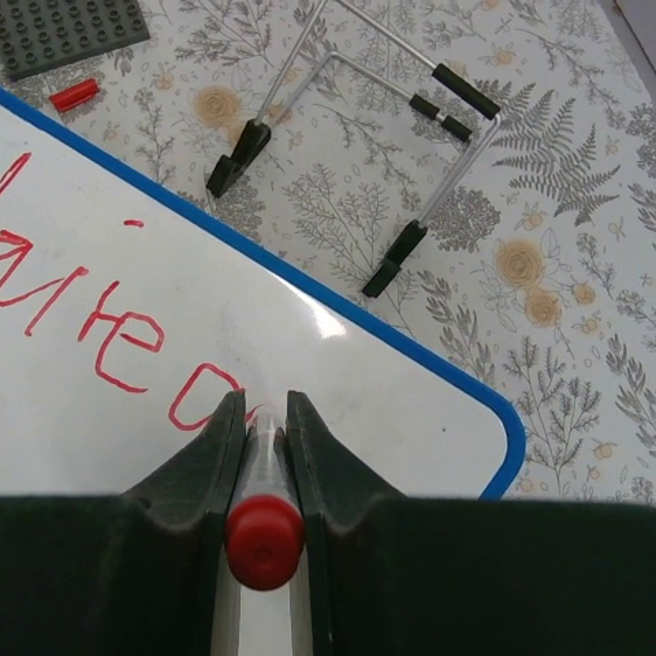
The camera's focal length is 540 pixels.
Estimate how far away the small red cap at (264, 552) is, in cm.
6.9
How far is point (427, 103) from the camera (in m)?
0.459
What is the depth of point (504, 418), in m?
0.190
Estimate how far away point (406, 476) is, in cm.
19.3
